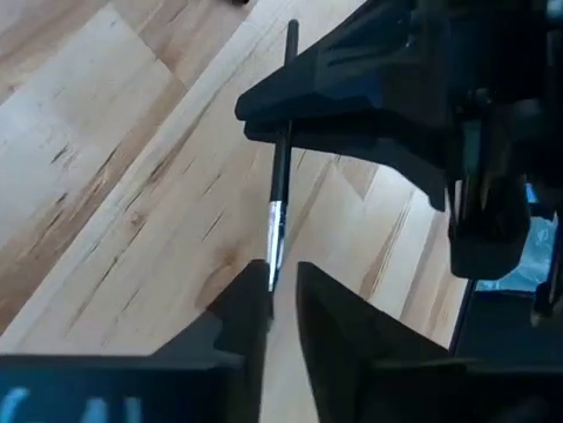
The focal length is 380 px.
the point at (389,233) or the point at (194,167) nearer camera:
The point at (194,167).
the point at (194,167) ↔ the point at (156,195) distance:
22 millimetres.
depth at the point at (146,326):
146 millimetres.
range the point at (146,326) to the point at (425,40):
135 millimetres.
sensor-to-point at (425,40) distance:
102 millimetres.
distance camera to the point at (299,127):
141 millimetres.
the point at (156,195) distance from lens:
149 millimetres.
